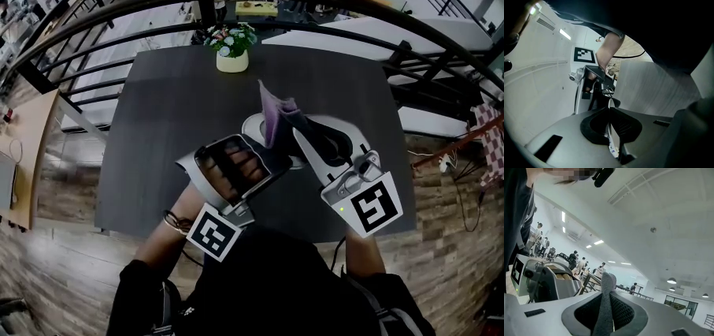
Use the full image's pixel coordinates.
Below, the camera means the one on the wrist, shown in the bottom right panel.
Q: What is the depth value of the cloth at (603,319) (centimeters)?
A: 7.6 centimeters
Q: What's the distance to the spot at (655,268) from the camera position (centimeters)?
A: 402.0 centimeters
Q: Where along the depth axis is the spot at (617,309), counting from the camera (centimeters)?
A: 7.4 centimeters
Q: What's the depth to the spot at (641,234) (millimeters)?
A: 3004 millimeters
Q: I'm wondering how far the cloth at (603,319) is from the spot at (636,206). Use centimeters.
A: 279.6 centimeters
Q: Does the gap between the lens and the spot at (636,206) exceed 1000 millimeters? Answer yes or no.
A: Yes
